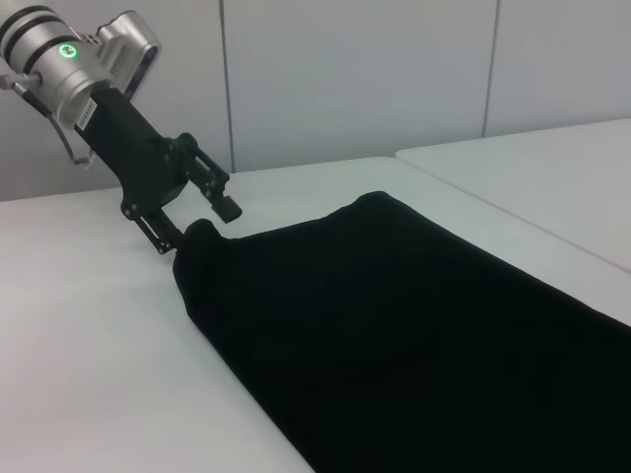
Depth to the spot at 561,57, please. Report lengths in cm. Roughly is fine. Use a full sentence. From where the picture was taken, the spot at 561,57 is about 94 centimeters away.
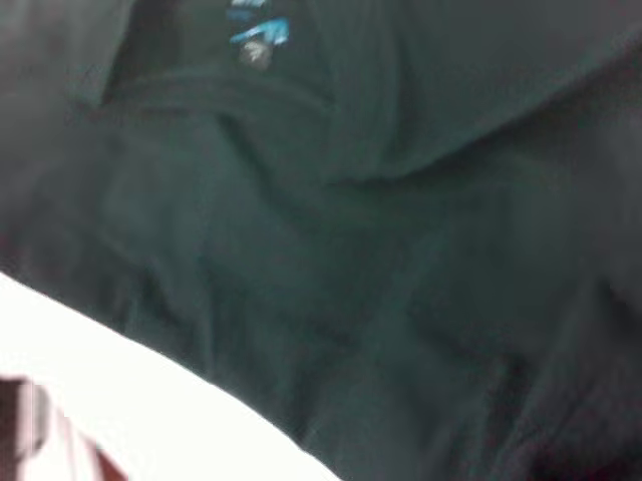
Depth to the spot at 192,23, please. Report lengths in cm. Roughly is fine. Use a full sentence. From where the picture was taken, the spot at 192,23 is about 35 centimeters away.
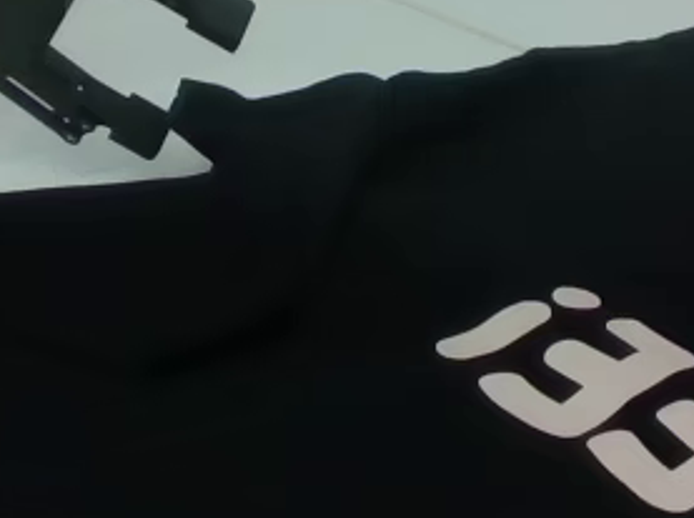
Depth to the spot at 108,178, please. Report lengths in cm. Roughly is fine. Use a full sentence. From where the picture was taken, the spot at 108,178 is about 56 centimeters away.
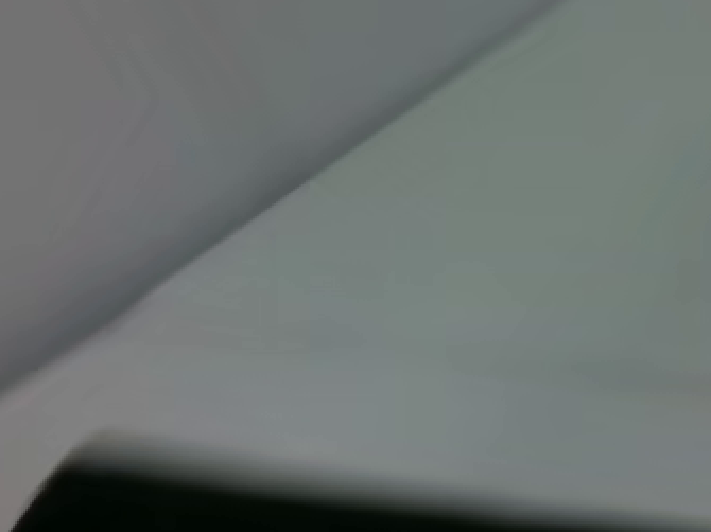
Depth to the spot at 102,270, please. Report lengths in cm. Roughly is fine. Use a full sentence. From where the picture was taken, the spot at 102,270 is about 92 centimeters away.
